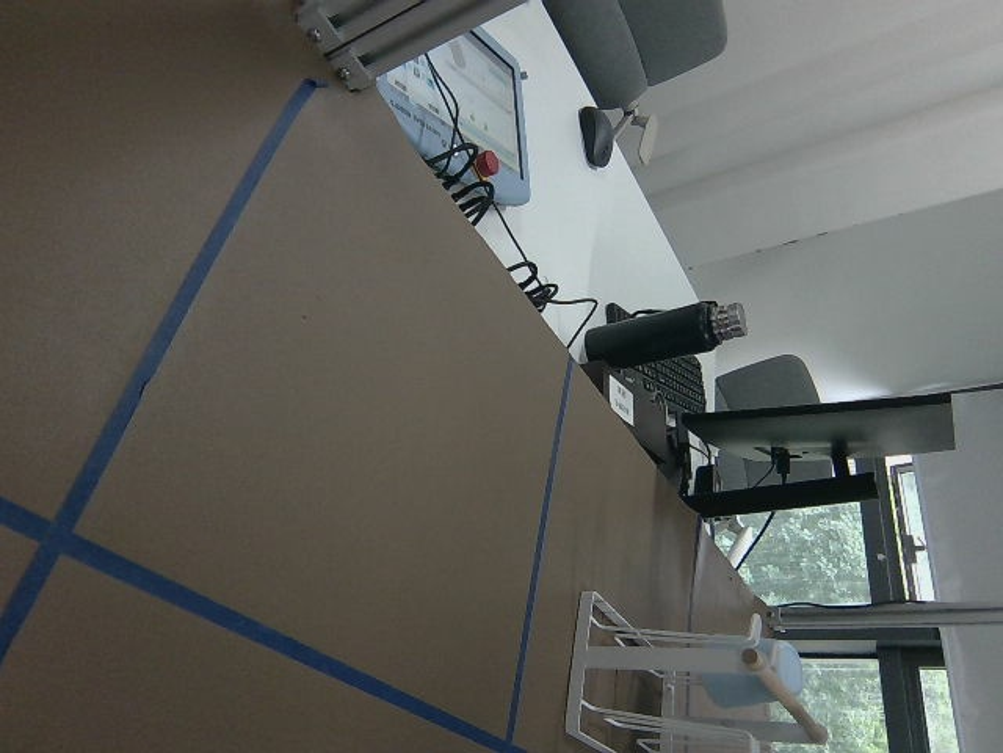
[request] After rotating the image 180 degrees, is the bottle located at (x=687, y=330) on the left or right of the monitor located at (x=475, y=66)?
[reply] left
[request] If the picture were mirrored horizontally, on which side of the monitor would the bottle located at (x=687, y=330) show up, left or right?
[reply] left
